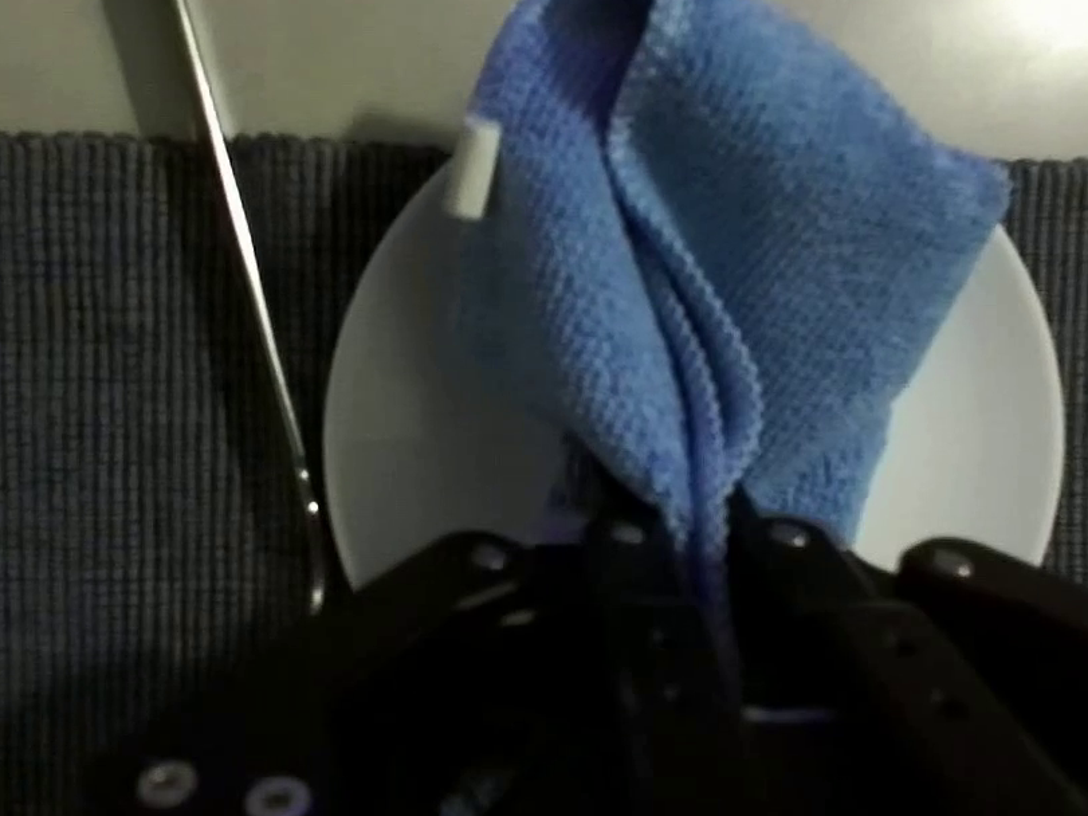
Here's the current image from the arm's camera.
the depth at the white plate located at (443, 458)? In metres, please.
About 0.184 metres
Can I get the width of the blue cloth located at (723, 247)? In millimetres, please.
About 81 millimetres
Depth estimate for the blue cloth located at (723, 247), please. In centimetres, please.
About 14.4 centimetres
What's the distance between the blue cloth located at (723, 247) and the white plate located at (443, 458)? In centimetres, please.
About 6.7 centimetres
